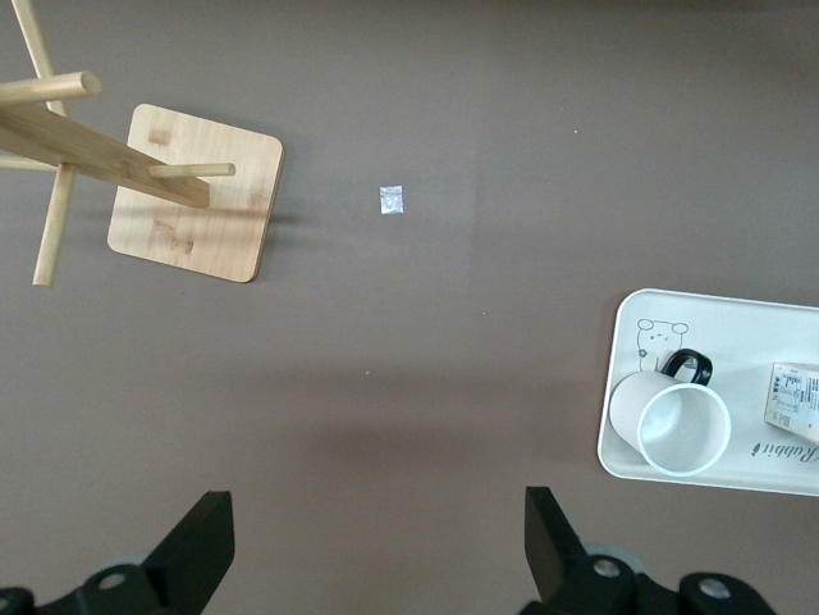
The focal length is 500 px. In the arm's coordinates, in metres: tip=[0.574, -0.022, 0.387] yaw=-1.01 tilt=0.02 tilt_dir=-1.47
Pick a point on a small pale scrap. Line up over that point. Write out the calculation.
Small pale scrap: pixel (390, 192)
Where the gripper would land: (398, 334)
Error right in the picture ≈ -0.006 m
Error up in the picture ≈ 0.157 m
Picture right, in the arm's axes = (cos(yaw), sin(yaw)) = (cos(-1.01), sin(-1.01)) = (0.532, -0.847)
Picture up, in the arm's axes = (-sin(yaw), cos(yaw)) = (0.847, 0.532)
Move = error right × picture right + error up × picture up = -0.006 × (0.532, -0.847) + 0.157 × (0.847, 0.532) = (0.130, 0.089) m
Goal = tip + move = (0.574, -0.022) + (0.130, 0.089) = (0.704, 0.067) m
Length of the move = √(0.130² + 0.089²) = 0.158 m
Lined up before the move (within 0.02 m)? 0.158 ≥ 0.02, so no
